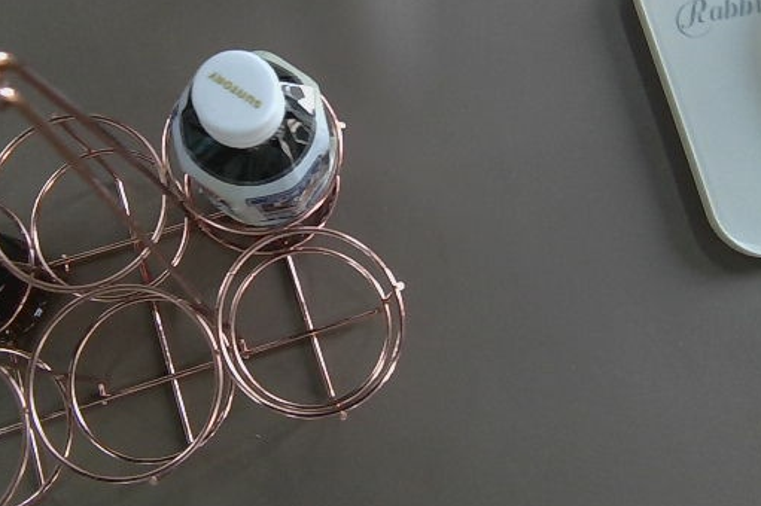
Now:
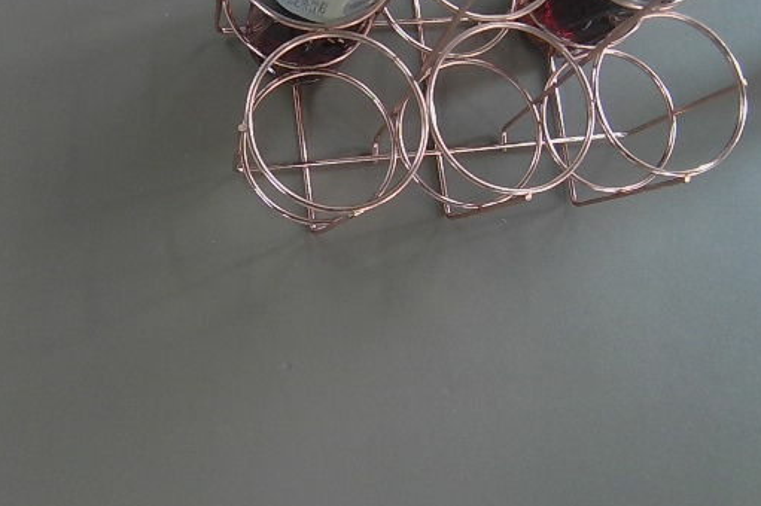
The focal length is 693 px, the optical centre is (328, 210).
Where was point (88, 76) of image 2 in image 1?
out of view
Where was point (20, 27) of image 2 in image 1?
out of view
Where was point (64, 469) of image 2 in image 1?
out of view
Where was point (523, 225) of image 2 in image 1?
[284, 438]
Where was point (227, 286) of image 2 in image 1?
out of view
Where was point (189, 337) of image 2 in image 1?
out of view
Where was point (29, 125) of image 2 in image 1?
out of view
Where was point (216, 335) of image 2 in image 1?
out of view
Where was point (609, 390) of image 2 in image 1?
out of view
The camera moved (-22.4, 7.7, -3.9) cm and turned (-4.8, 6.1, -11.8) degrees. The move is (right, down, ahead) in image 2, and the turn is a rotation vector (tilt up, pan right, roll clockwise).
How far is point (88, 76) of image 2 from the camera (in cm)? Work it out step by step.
Match in image 1: out of view, so can't triangulate
Depth by eye ~ 41.3 cm
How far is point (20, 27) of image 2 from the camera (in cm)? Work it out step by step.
Match in image 1: out of view, so can't triangulate
Depth by eye ~ 41.0 cm
